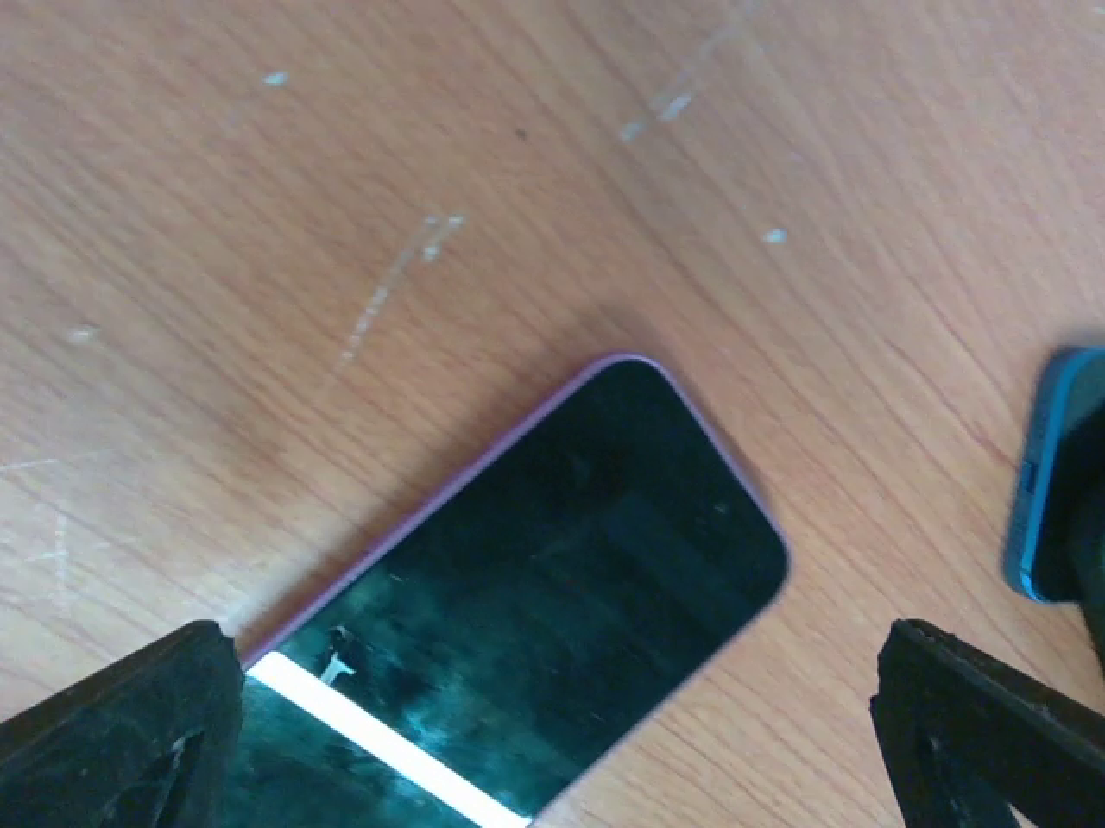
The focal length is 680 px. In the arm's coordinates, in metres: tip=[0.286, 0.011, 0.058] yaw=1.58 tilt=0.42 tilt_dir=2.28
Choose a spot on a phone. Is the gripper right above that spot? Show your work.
Phone: pixel (574, 577)
Going straight down, the gripper lands at: (486, 556)
Error right in the image ≈ 0.018 m
Error up in the image ≈ -0.006 m
Image right, in the arm's axes = (cos(yaw), sin(yaw)) = (cos(1.58), sin(1.58)) = (-0.009, 1.000)
Image up, in the arm's axes = (-sin(yaw), cos(yaw)) = (-1.000, -0.009)
Move = error right × image right + error up × image up = 0.018 × (-0.009, 1.000) + (-0.006) × (-1.000, -0.009) = (0.006, 0.018) m
Goal = tip + move = (0.286, 0.011) + (0.006, 0.018) = (0.292, 0.029) m
Distance to move = √(0.006² + 0.018²) = 0.019 m
Lined up (within 0.02 m)? 0.019 < 0.02, so yes
